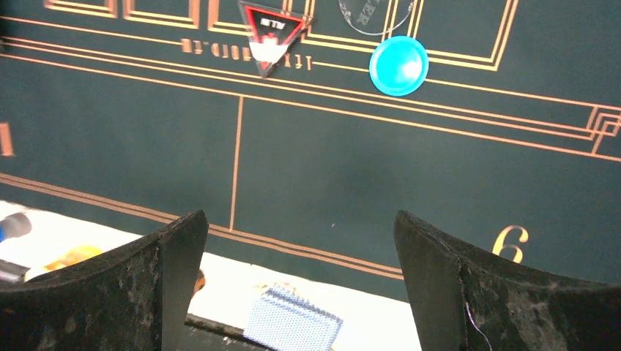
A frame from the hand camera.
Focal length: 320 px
How long is a straight line from the fingertips to the blue disc @ [400, 58] in cm?
19.1 centimeters
